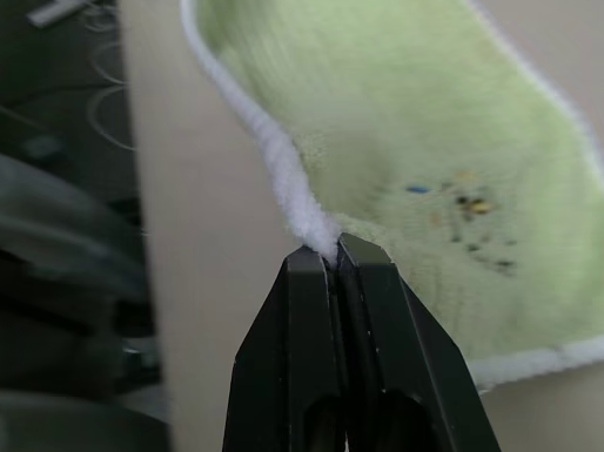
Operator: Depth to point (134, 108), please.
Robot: Looking through the camera, point (134, 108) is about 28.0 cm away.
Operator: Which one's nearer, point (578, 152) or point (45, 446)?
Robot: Checking point (578, 152) against point (45, 446), the one with less depth is point (578, 152).
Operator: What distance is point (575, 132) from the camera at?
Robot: The distance between the lens and point (575, 132) is 23.3 cm.
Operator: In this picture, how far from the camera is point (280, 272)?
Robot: From where the picture was taken, point (280, 272) is about 7.9 cm away.
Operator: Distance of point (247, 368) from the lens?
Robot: The camera sees point (247, 368) at a depth of 6.3 cm.
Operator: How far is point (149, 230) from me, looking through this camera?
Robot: Along the camera's viewing axis, point (149, 230) is 24.1 cm out.
